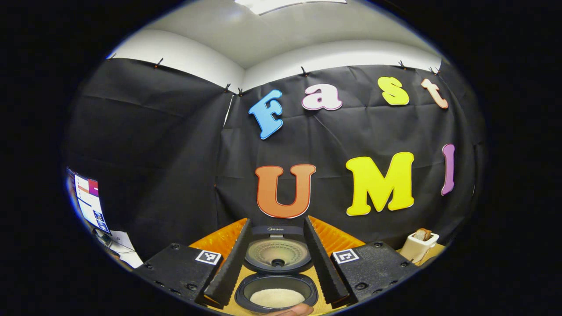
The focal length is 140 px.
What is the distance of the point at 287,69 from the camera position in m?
1.130

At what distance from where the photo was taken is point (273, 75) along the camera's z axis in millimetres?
1202

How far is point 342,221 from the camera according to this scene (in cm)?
49.0

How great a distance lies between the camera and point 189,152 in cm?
66.8

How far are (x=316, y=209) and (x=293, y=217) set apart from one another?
0.358 ft

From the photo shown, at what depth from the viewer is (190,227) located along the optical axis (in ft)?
1.839

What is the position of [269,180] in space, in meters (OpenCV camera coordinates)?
(-0.050, 0.113, 0.657)

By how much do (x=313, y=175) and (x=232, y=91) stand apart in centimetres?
97.9

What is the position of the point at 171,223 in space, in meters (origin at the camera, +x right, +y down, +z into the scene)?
(-0.581, 0.387, 0.488)

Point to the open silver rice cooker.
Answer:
[275, 290]

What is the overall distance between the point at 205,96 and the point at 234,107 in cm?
24.4

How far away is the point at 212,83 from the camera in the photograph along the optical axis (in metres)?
0.820

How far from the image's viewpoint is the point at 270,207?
2.005ft

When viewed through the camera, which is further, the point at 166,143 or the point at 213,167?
the point at 213,167

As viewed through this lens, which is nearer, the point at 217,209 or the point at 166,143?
the point at 166,143

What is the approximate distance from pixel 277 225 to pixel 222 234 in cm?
54.9

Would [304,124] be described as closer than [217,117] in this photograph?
Yes

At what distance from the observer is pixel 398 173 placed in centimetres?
41.6
